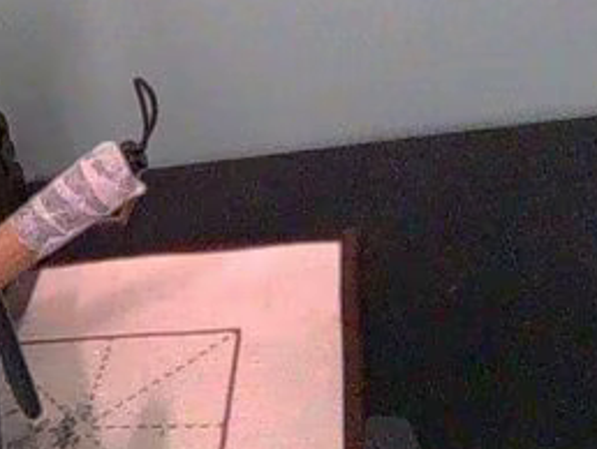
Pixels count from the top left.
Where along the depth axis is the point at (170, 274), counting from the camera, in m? It's about 0.383 meters away.
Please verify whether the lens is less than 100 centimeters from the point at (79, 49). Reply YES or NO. YES.
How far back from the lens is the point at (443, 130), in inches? Looks like 18.3 inches.
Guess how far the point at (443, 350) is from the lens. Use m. About 0.327 meters.
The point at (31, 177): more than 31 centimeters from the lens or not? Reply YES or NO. YES.
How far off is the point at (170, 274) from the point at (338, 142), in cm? ~13.0 centimeters
